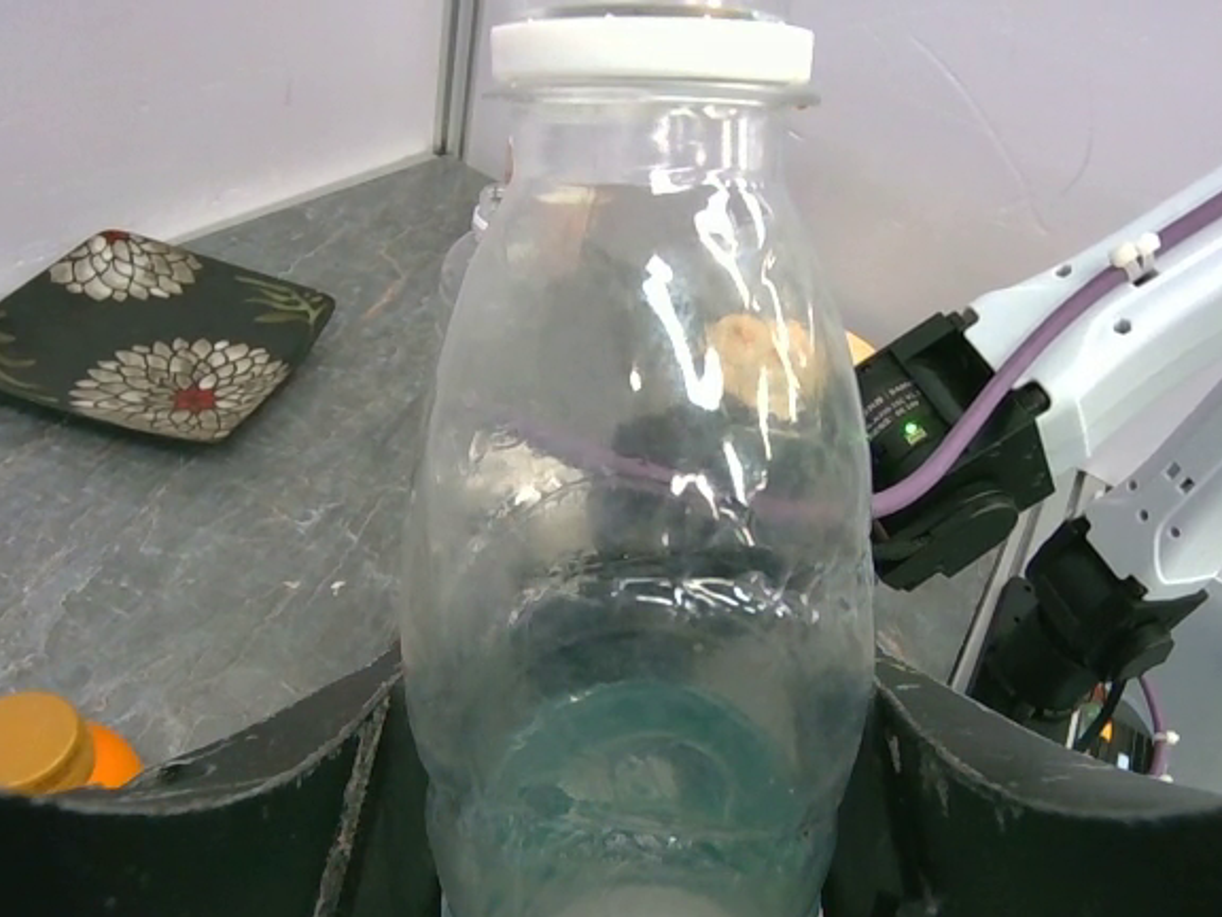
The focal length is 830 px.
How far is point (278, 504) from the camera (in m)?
0.54
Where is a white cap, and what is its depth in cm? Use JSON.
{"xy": [743, 52], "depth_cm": 7.0}
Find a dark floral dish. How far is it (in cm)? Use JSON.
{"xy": [143, 334], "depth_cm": 59.5}
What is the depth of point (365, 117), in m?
0.84
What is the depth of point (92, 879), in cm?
4.7
